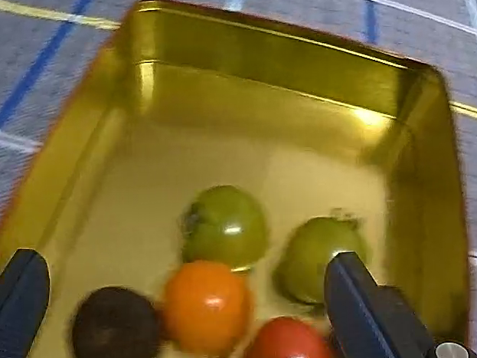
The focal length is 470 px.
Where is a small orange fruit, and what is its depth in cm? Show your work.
Position in the image: (205, 303)
Opposite edges: (162, 299), (249, 319)
Size in the image = √((249 - 162)² + (319 - 299)²) = 89 px
True size ≈ 3.2 cm
Depth = focal length · true size / size in the image = 470 · 3.2 / 89 = 16.9 cm
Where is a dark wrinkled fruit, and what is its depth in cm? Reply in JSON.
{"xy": [115, 327], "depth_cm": 15.7}
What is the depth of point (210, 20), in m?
0.245
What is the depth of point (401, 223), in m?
0.219
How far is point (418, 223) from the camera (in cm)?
21.7
